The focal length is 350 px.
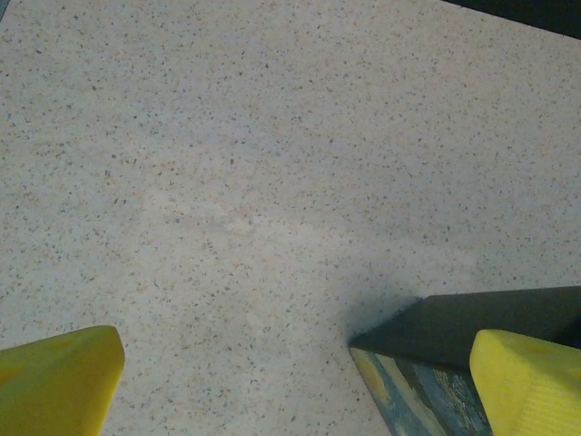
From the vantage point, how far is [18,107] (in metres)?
0.293

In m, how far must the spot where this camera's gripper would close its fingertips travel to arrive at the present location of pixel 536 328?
0.132

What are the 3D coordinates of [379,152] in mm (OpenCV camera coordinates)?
(86, -63, 340)

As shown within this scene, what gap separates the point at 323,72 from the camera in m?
0.350

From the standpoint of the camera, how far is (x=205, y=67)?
12.99 inches

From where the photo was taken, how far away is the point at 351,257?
311mm

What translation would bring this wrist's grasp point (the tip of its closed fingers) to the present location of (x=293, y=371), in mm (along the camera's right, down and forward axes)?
(1, 89, 189)

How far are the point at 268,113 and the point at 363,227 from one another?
13.8 centimetres

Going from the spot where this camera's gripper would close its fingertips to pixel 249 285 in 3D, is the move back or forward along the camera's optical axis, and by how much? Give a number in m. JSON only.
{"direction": "forward", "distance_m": 0.198}

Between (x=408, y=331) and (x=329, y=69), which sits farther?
(x=329, y=69)

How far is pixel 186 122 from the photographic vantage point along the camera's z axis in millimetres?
315

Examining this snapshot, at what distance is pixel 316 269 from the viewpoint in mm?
304

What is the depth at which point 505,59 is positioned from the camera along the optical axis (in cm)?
39.5

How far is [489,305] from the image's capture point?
0.219 metres

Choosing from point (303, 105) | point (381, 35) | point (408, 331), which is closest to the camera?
point (408, 331)

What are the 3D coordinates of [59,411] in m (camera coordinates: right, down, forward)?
(-0.047, 0.039, 0.071)

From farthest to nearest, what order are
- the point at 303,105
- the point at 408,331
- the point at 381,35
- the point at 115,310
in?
the point at 381,35
the point at 303,105
the point at 115,310
the point at 408,331

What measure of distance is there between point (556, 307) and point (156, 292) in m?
0.259

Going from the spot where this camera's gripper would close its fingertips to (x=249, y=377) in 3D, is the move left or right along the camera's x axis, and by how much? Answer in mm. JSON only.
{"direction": "left", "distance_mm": 34}

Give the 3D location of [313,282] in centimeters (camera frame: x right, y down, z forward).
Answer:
(2.0, 5.5, 30.1)

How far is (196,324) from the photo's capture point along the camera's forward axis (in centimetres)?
27.8

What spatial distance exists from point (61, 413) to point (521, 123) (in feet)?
1.473

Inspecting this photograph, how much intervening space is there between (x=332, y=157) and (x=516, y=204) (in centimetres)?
19.5

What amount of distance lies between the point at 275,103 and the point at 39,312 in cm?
25.9

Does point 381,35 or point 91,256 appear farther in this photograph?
point 381,35

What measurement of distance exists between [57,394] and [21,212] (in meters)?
0.266

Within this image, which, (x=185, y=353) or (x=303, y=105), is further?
(x=303, y=105)
